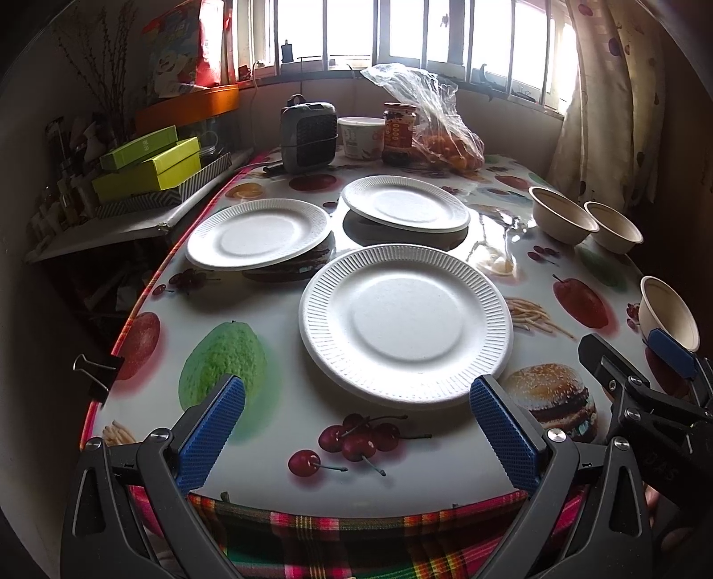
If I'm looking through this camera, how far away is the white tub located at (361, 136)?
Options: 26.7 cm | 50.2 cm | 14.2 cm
50.2 cm
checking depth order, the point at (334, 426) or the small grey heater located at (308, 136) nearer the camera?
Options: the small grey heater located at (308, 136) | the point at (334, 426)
the point at (334, 426)
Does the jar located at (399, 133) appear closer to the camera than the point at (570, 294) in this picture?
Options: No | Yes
No
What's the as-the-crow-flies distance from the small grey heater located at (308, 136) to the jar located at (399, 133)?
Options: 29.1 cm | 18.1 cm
18.1 cm
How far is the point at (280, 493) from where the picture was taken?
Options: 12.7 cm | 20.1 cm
12.7 cm
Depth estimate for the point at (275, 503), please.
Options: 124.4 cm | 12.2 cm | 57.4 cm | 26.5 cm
12.2 cm
